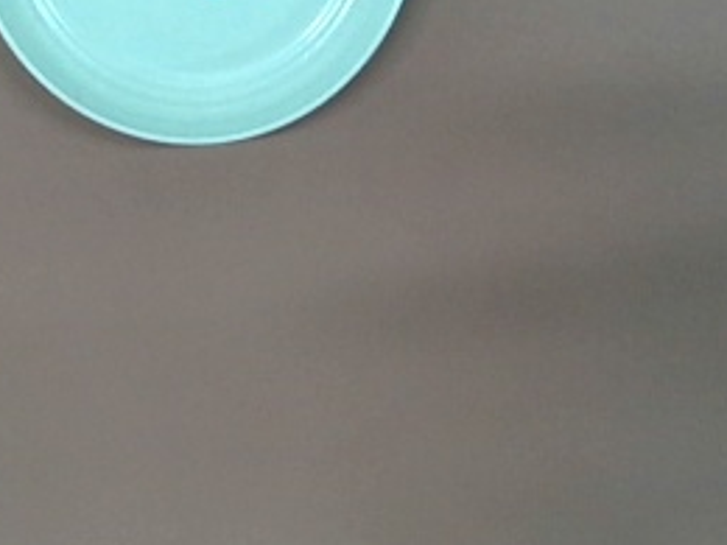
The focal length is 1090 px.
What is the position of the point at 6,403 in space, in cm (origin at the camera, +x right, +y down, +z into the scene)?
(-18.8, 7.0, 55.6)

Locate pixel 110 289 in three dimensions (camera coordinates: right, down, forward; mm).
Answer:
(-129, 9, 541)

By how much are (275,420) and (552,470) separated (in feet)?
0.507

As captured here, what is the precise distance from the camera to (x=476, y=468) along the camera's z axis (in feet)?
1.975

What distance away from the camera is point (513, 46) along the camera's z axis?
527 mm

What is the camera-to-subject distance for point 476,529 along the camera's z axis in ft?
2.018

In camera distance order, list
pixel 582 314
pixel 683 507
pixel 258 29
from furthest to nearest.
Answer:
pixel 683 507 → pixel 582 314 → pixel 258 29

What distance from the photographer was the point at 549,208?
55.7cm

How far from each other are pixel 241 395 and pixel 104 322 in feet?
0.269

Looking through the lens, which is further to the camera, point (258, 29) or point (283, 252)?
point (283, 252)

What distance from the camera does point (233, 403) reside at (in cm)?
57.1

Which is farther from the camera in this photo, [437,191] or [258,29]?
[437,191]

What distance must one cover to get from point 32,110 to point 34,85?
1.2cm

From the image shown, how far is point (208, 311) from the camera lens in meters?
0.552

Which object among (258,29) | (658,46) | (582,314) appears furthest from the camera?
(582,314)

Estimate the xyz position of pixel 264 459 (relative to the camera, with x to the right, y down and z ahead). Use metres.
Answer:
(-0.054, 0.101, 0.585)

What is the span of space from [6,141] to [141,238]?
0.082 meters

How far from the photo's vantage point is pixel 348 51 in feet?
1.643

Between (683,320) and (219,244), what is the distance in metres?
0.245

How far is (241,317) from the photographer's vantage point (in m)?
0.556

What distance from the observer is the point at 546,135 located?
544mm

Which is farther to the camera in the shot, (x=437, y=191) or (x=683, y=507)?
(x=683, y=507)

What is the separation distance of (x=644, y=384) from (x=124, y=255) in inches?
11.14
